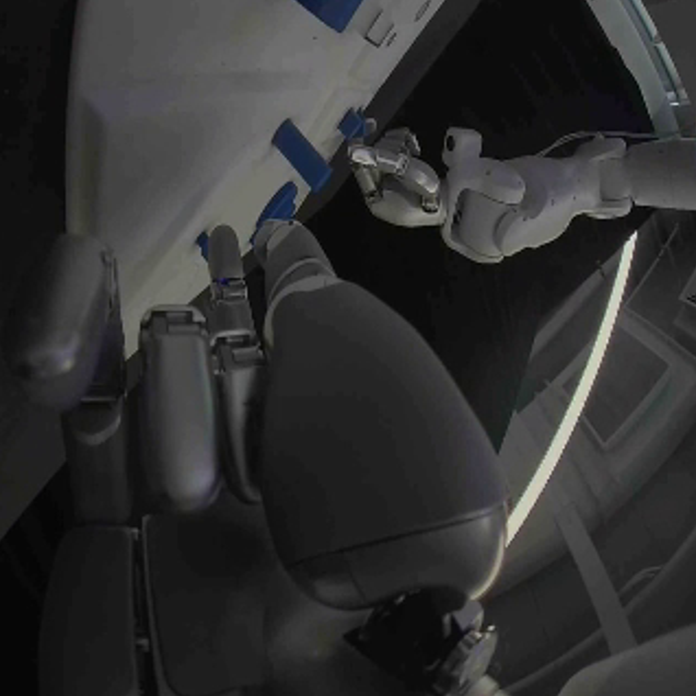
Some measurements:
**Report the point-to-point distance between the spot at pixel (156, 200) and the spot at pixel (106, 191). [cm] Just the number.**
3.2

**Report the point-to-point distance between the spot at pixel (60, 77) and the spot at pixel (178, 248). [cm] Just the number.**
11.2

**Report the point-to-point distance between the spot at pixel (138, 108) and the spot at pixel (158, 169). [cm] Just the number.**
2.9

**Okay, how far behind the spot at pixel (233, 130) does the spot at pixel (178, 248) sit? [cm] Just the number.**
3.5

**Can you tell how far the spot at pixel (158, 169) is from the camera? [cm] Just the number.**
8.6

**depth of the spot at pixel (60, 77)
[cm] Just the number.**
4.1

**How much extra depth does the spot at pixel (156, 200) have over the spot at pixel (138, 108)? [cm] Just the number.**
3.9

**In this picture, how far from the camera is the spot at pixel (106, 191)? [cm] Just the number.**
6.7

